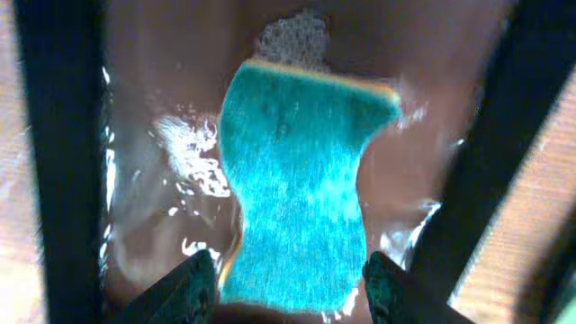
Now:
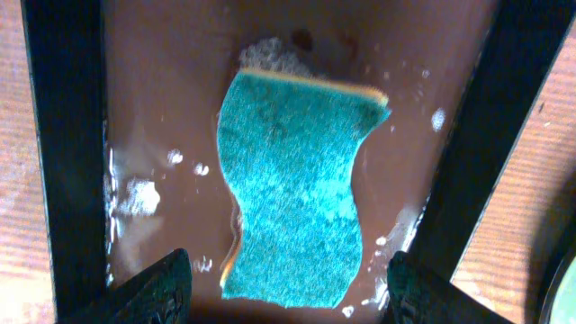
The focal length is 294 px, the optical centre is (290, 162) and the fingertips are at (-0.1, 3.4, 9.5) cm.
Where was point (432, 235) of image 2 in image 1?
[440, 238]
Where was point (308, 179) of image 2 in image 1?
[312, 178]
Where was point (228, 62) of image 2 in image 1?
[238, 46]
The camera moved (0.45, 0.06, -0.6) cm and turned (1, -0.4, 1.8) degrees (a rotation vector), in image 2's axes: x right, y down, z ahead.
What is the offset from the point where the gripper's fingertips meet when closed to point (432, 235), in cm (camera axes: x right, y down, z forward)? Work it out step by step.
In image 1: (440, 238)
Lens distortion: small
Corrected for the turn = (440, 238) rotated by (-1, 0.4, -1.8) degrees = (446, 239)
Shift in x = 446 - 432 = 14 px
Pixels from centre = 446 - 290 = 156 px
Depth = (focal length · move right - pixels from centre · move ahead) / shift = (294 · 0.45 - 156 · (-0.6)) / 14 = (132.3 - (-93.6)) / 14 = 225.9 / 14 = 16.1 cm
Right of the camera = (x - centre x) · depth / focal length = (432 - 290) · 16.1 / 294 = 7.8 cm
Down from the camera = (y - centre y) · depth / focal length = (235 - 162) · 16.1 / 294 = 4.0 cm
Offset = (right, down, depth) - fingertips = (7.8, 4.0, 16.1) - (-0.1, 3.4, 9.5) = (7.9, 0.6, 6.6) cm
Would closing now pinch that exact spot? no
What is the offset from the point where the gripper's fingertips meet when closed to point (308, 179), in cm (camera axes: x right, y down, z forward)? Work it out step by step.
In image 1: (312, 178)
Lens distortion: small
Corrected for the turn = (312, 178) rotated by (-1, 0.4, -1.8) degrees = (315, 182)
Shift in x = 315 - 308 = 7 px, too small to triangulate
Depth ≈ 15.7 cm
Right of the camera = (x - centre x) · depth / focal length = (308 - 290) · 15.7 / 294 = 1.0 cm
Down from the camera = (y - centre y) · depth / focal length = (179 - 162) · 15.7 / 294 = 0.9 cm
Offset = (right, down, depth) - fingertips = (1.0, 0.9, 15.7) - (-0.1, 3.4, 9.5) = (1.1, -2.5, 6.2) cm
Would closing now pinch that exact spot? no
